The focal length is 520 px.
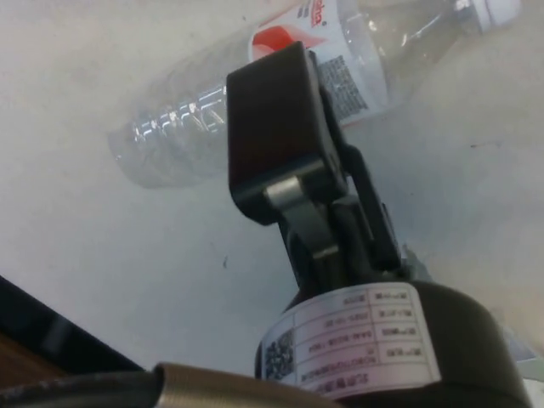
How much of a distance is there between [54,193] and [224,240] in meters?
0.142

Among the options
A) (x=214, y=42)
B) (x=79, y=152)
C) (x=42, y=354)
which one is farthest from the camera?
(x=42, y=354)

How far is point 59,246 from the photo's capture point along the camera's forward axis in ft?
1.552

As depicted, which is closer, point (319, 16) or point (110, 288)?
point (319, 16)

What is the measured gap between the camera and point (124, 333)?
1.864 feet

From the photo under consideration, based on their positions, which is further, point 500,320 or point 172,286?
point 172,286

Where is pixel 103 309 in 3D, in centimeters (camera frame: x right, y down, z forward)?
(-17.6, 9.9, 53.8)

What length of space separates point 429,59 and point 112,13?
0.182 meters

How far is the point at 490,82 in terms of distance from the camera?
302 mm

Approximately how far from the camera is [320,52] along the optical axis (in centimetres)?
24.1

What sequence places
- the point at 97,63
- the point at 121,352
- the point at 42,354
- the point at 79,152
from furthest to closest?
1. the point at 42,354
2. the point at 121,352
3. the point at 79,152
4. the point at 97,63

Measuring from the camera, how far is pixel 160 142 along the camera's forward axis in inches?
12.28

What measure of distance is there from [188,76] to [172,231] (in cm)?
15.2

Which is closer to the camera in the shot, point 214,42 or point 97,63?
point 214,42

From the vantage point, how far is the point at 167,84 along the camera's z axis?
0.333 m

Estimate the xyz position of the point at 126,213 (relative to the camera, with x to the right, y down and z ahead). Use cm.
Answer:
(-12.1, 0.0, 42.7)

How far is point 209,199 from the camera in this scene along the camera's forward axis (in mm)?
401

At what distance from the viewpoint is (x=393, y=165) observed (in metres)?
0.354

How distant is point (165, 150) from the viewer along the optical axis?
0.332 meters

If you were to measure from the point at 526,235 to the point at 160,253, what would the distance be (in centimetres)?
29.7

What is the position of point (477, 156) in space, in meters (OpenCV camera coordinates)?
(0.133, -0.037, 0.340)

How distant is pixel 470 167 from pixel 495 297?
0.466ft

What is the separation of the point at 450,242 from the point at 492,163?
79 millimetres
